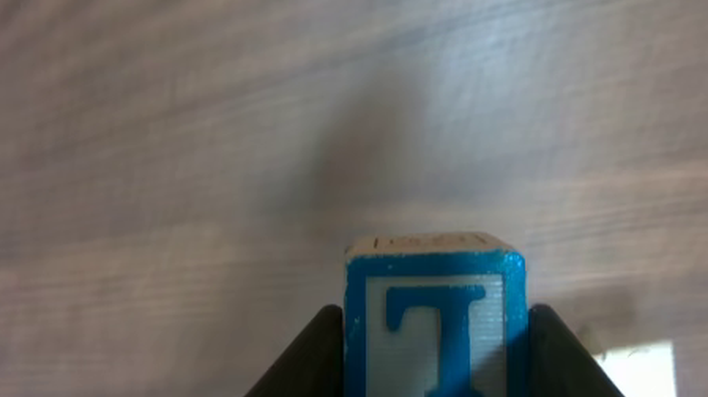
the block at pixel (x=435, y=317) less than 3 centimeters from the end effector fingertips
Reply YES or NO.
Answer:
YES
